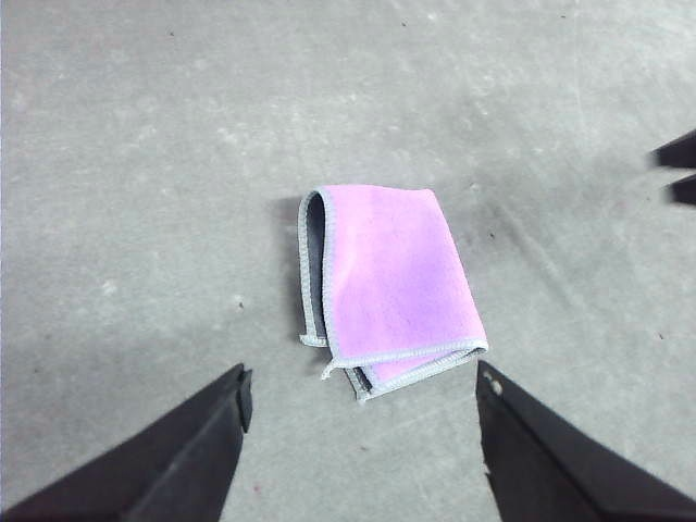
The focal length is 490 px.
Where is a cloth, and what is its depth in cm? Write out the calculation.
Pixel: (383, 285)
Opposite edges: (340, 185), (409, 384)
Size in pixels = sqrt((409 - 340)**2 + (384 - 185)**2) = 211 px
Actual size ~ 14.4 cm
Depth = focal length * actual size / size in pixels = 490 * 14.4 / 211 = 33.4 cm
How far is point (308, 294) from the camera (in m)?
0.327
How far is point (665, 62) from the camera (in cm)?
63.3
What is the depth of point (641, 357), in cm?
41.2
